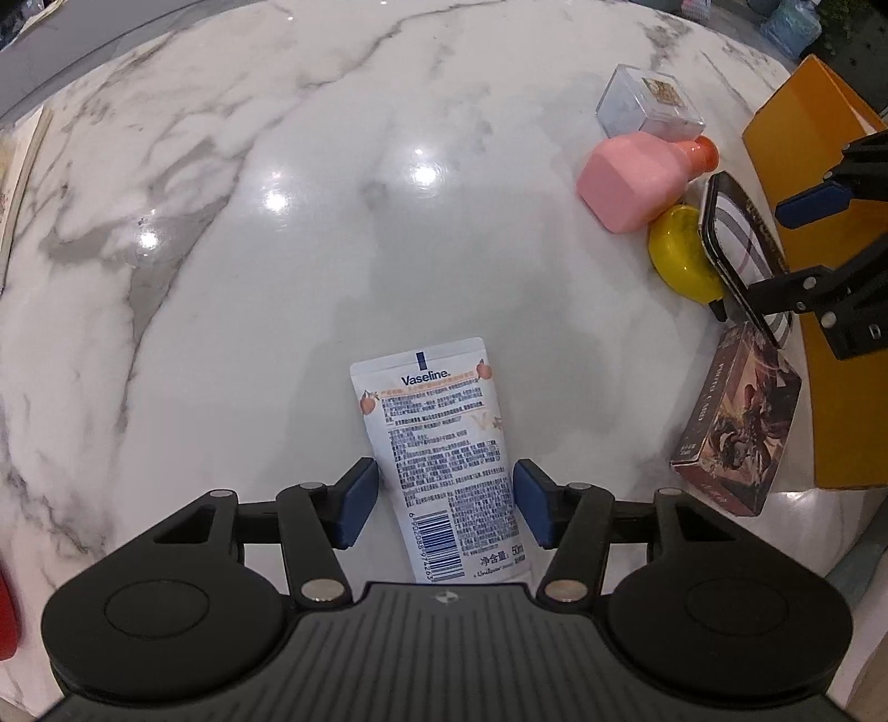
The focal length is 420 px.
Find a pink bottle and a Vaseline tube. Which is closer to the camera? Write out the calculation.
Pink bottle: at (633, 181), depth ≈ 16.4 cm
Vaseline tube: at (444, 461), depth ≈ 14.2 cm
Comparison: 14.2 < 16.4
Answer: Vaseline tube
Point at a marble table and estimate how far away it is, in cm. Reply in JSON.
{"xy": [278, 278], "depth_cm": 17.8}
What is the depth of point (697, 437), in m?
0.165
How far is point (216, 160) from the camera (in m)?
0.189
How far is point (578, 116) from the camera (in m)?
0.221
